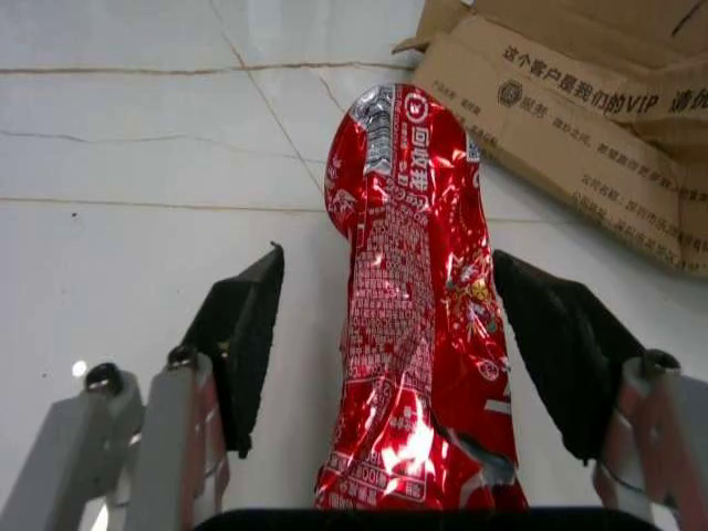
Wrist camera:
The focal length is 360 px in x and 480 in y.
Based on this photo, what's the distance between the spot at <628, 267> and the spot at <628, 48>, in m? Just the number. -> 0.085
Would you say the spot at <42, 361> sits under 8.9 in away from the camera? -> Yep
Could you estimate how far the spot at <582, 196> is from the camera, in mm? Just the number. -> 170
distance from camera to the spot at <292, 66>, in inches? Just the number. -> 10.0
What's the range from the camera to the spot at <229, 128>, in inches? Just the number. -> 8.3
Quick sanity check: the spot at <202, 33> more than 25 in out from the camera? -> Nope
